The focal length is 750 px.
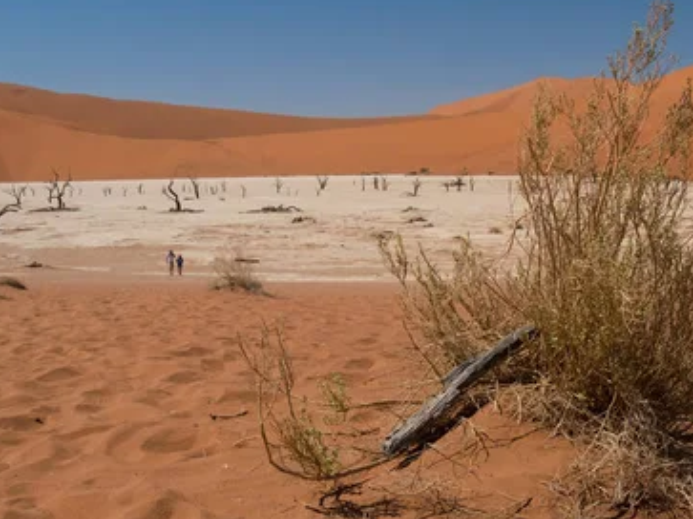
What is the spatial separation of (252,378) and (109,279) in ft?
27.4

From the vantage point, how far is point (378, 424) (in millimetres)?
3625

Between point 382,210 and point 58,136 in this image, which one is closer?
point 382,210

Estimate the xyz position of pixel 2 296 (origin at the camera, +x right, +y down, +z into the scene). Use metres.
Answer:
(-3.99, 0.44, 9.03)

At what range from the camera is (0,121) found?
67420 millimetres

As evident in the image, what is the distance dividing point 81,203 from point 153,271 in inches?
668

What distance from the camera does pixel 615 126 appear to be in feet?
9.84

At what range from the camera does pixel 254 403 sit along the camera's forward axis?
14.3 ft

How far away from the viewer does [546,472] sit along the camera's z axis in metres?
2.90

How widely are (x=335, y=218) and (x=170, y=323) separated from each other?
48.5 ft

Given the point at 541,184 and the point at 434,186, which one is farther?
the point at 434,186

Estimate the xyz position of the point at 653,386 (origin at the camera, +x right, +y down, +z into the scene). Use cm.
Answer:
(123, 51, 290)

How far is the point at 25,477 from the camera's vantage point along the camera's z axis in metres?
3.30

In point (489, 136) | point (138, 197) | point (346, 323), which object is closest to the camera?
point (346, 323)

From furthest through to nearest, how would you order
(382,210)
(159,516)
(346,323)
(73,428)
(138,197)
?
(138,197) > (382,210) > (346,323) > (73,428) > (159,516)

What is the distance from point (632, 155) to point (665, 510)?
1.38 m

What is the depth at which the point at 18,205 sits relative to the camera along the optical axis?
25.0 m

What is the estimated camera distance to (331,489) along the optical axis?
297 cm

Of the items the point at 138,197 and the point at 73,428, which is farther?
the point at 138,197

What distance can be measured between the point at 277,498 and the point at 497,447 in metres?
0.94

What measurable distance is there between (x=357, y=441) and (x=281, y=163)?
56.6 m

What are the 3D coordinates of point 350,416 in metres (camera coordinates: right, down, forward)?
(0.02, 0.81, 3.82)

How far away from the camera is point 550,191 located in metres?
3.19
